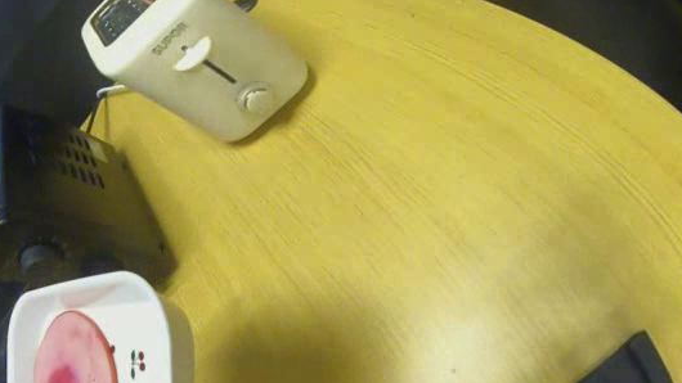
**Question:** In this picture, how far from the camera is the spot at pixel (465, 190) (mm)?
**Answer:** 306 millimetres.

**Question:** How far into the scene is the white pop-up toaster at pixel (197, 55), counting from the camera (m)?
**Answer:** 0.293 metres.

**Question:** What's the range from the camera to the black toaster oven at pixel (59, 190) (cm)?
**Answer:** 30.1 centimetres.

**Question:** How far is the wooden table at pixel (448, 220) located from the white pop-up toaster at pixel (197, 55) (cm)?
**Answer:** 22.8 centimetres.

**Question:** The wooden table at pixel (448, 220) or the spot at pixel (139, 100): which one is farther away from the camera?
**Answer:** The spot at pixel (139, 100).

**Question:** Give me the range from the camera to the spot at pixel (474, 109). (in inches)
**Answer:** 13.3 inches.

